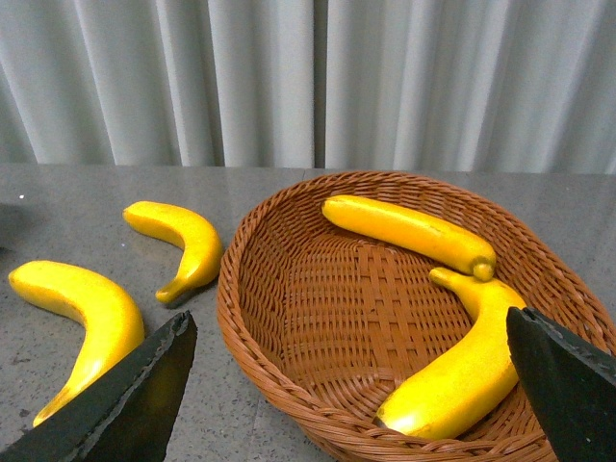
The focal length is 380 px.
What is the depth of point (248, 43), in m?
0.59
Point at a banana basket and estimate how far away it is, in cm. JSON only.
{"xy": [332, 313], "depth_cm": 32.4}
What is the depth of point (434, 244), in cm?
36.6
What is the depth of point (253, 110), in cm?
64.4
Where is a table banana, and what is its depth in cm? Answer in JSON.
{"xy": [418, 231], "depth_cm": 37.8}
